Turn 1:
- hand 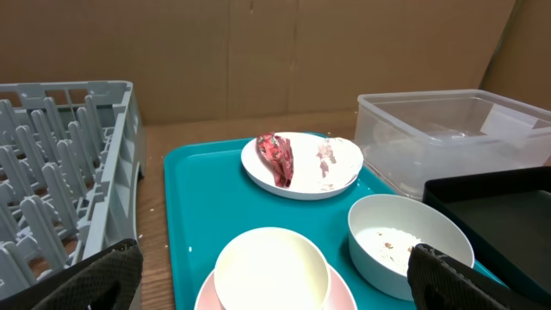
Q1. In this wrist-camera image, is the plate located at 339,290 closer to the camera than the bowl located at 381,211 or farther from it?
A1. closer

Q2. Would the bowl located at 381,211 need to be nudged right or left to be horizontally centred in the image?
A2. left

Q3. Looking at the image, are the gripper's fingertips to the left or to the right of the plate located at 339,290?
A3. left

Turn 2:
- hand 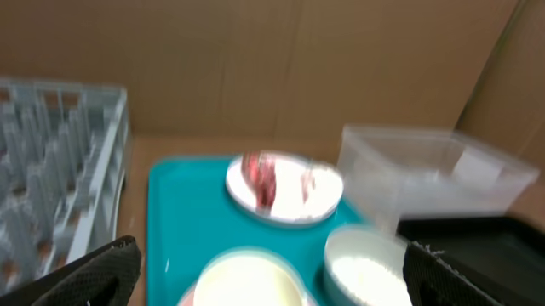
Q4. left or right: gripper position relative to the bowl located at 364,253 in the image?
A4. left

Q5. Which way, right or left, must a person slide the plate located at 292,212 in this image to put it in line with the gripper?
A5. left

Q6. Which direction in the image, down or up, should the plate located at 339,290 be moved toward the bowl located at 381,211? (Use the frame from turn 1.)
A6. up

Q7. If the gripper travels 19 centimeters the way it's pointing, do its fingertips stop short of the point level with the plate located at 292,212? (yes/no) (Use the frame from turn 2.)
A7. yes

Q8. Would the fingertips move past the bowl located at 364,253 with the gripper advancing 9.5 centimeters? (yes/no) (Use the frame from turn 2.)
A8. no

